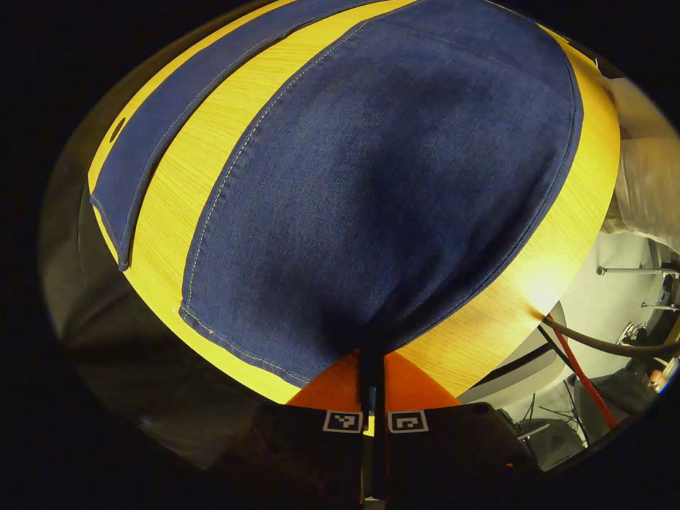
Please tell me the depth of the spot at 298,384 as seen from the camera.
(A) 0.7in
(B) 2.7in
(C) 5.1in
(D) 1.4in
-> (C) 5.1in
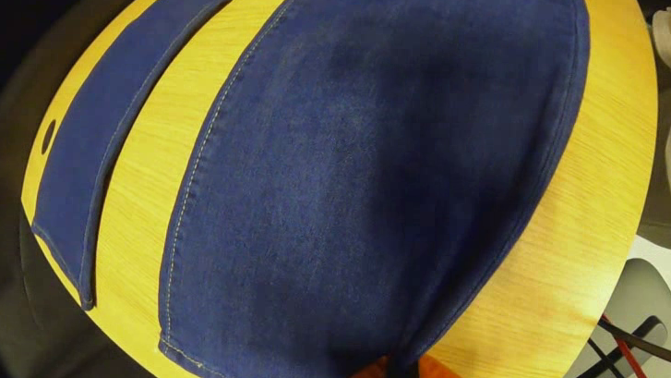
Please tell me the depth of the spot at 625,205 as seen from the camera.
(A) 3.4in
(B) 5.0in
(C) 7.3in
-> (A) 3.4in
